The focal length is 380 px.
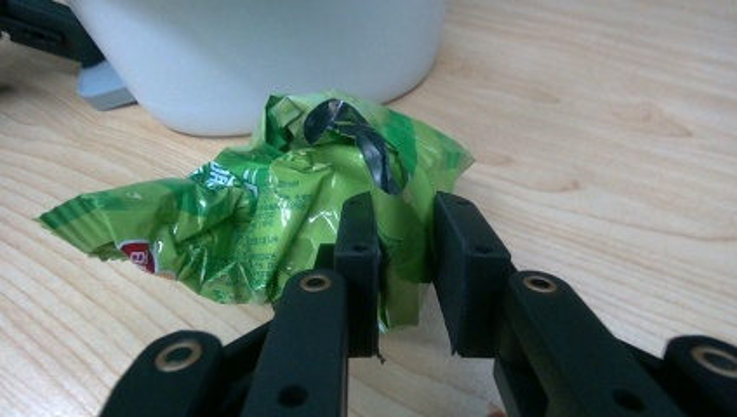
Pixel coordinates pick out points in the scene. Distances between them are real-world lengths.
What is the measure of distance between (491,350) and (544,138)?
15.1 centimetres

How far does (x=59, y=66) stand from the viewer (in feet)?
0.797

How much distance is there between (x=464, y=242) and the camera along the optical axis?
0.078 m

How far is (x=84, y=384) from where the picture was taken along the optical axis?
133 millimetres

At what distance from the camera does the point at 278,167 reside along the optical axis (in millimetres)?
106

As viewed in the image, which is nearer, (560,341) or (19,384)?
(560,341)

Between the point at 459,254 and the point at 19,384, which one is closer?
the point at 459,254

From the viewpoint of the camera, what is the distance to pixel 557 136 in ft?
0.648

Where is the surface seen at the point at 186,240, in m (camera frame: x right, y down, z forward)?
(-0.047, 0.008, 0.097)

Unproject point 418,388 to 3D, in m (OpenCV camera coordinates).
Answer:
(0.017, 0.062, 0.130)

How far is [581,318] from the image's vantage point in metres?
0.061

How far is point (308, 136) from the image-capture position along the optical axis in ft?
0.355

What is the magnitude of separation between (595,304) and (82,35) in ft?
0.934

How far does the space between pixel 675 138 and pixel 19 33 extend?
34.5 cm

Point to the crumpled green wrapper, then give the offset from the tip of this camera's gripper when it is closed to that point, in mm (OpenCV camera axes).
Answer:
(287,226), offset (-30, -2, -14)

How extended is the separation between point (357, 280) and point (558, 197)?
0.448ft

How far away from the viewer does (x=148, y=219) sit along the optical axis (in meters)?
0.090

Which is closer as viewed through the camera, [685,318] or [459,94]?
[685,318]
